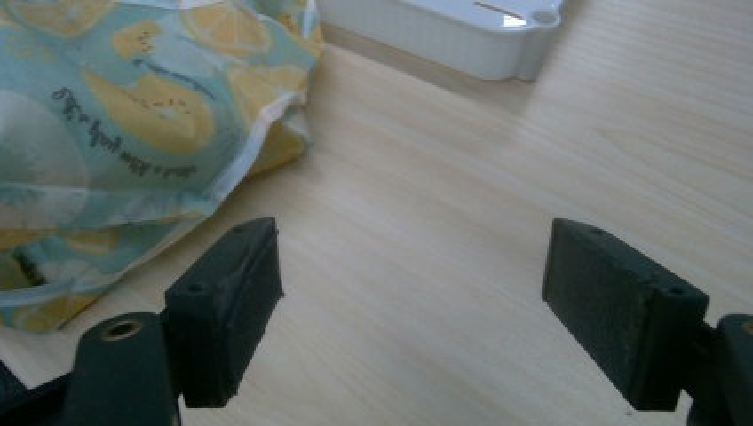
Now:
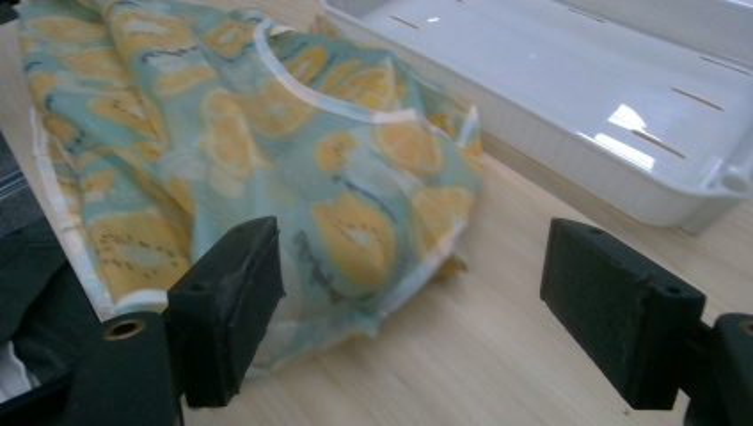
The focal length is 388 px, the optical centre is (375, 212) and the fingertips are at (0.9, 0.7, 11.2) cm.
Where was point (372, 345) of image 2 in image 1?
[213, 227]
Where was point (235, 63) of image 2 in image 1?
out of view
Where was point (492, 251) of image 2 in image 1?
[344, 130]
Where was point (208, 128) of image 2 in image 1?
out of view
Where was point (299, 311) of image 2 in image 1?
[86, 176]
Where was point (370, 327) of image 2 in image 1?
[206, 208]
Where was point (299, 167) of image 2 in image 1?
[95, 57]
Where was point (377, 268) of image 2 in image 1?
[189, 139]
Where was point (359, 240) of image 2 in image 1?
[166, 114]
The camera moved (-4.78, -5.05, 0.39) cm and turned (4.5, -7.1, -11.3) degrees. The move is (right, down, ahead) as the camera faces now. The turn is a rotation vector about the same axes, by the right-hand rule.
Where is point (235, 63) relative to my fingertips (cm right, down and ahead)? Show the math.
Same point in image 1: out of view, so can't triangulate
Depth: about 22.7 cm
Right of the camera: about -8.3 cm
Down from the camera: about -8.9 cm
From the fingertips = (right, down, depth) - fingertips = (-8.3, -8.9, 22.7) - (0.9, 0.7, 11.2) = (-9.2, -9.6, 11.5) cm
Between the fingers? no
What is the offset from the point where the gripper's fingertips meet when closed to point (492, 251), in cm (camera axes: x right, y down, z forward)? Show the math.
Same point in image 1: (344, 130)
Lens distortion: small
With the camera's turn undone = (344, 130) rotated by (-4.5, 7.1, 11.3) degrees = (405, 162)
Parallax in y = 162 - 251 = -89 px
Pixels from centre = 162 - 212 = -50 px
Depth = (focal length * move down - pixels from centre * move ahead) / parallax = (388 * (-5.05) - (-50) * 0.39) / (-89) = (-1959.4 - (-19.5)) / (-89) = -1939.9 / (-89) = 21.8 cm
Right of the camera = (x - centre x) * depth / focal length = (492 - 375) * 21.8 / 388 = 6.6 cm
Down from the camera = (y - centre y) * depth / focal length = (251 - 212) * 21.8 / 388 = 2.2 cm
From the fingertips = (right, down, depth) - fingertips = (6.6, 2.2, 21.8) - (0.9, 0.7, 11.2) = (5.7, 1.5, 10.6) cm
Between the fingers? no
